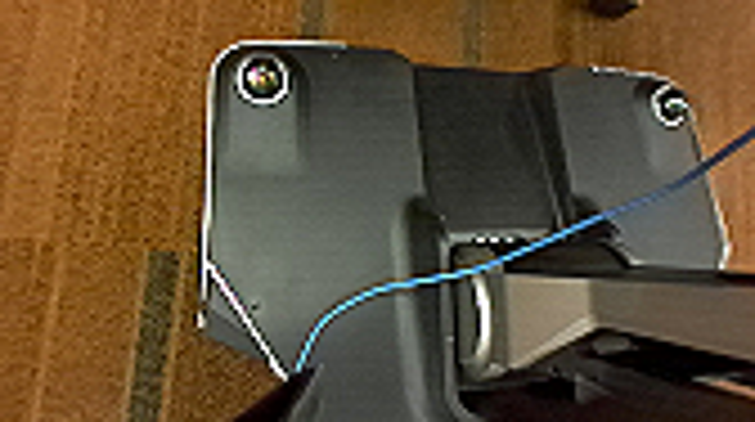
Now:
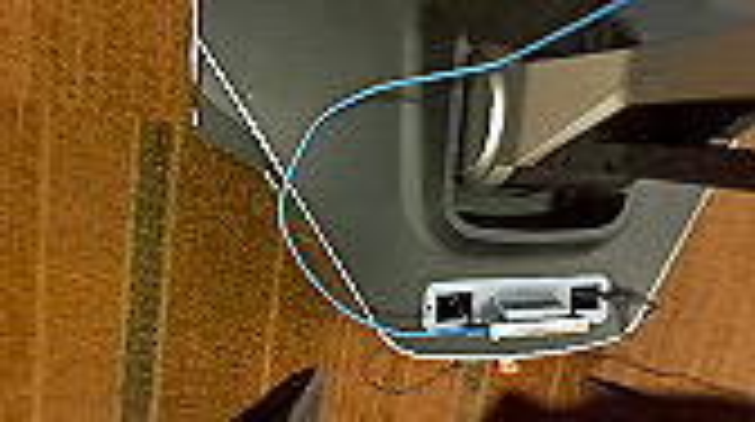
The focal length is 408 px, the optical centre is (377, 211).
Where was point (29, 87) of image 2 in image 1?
[49, 229]
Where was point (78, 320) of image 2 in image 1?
out of view
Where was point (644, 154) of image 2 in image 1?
moved
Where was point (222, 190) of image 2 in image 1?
hidden
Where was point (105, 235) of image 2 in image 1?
[105, 370]
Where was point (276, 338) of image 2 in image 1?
out of view
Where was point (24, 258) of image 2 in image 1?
[18, 402]
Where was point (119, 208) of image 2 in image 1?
[121, 340]
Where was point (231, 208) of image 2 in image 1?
hidden
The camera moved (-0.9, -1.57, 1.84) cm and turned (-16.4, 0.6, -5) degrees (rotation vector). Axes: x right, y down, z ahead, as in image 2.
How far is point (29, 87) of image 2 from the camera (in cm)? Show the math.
Match in image 1: (49, 229)
Lens distortion: small
Corrected for the turn = (49, 229) rotated by (16.4, -0.6, 5) degrees = (34, 79)
Shift in y = 79 - 87 = -8 px, too small to triangulate
Depth ≈ 57.9 cm
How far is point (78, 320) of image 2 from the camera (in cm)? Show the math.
Match in image 1: out of view, so can't triangulate
Depth ≈ 65.0 cm
